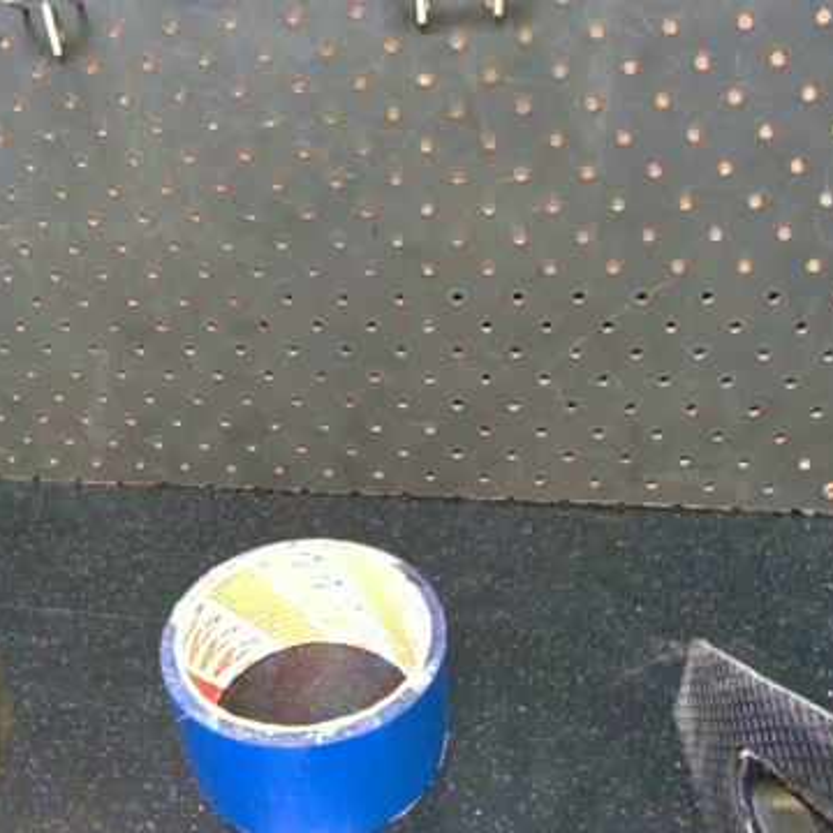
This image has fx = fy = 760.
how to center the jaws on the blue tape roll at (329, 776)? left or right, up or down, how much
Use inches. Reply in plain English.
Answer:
You point straight at the blue tape roll at (329, 776) after moving 0.2 inches left and 4.5 inches down.
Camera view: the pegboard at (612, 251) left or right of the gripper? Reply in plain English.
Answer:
To reach the pegboard at (612, 251), the hand has to go right.
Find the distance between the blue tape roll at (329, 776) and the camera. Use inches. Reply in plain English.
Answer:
Along the camera's viewing axis, the blue tape roll at (329, 776) is 8.4 inches out.
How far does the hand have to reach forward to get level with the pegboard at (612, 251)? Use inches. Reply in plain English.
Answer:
The axial distance from the jaws to the pegboard at (612, 251) is 9.3 inches.
